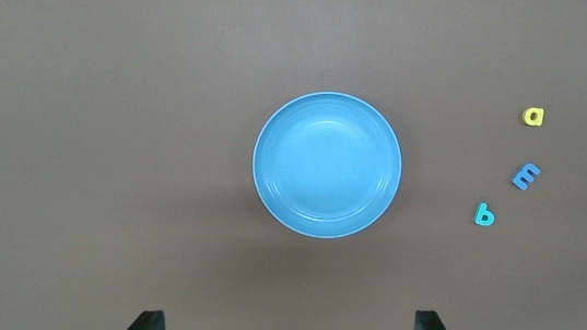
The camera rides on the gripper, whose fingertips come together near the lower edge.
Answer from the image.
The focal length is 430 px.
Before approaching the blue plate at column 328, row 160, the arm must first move 0.9 inches to the right and 1.0 inches up.
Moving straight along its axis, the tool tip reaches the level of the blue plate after 16.6 inches.
